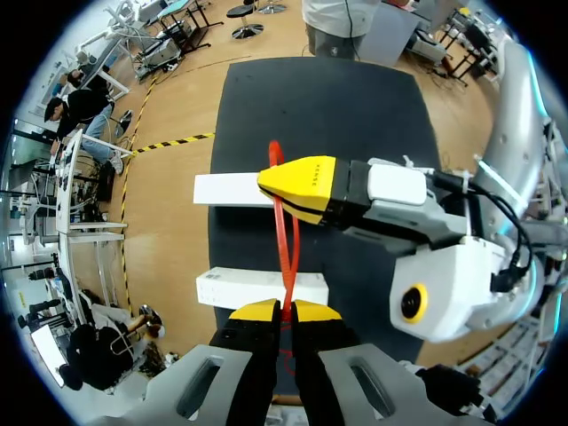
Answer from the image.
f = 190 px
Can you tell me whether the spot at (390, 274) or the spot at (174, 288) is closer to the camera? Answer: The spot at (390, 274) is in front.
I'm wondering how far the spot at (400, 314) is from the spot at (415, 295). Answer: About 2.2cm.
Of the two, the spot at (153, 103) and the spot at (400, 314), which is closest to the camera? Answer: The spot at (400, 314), it seems.
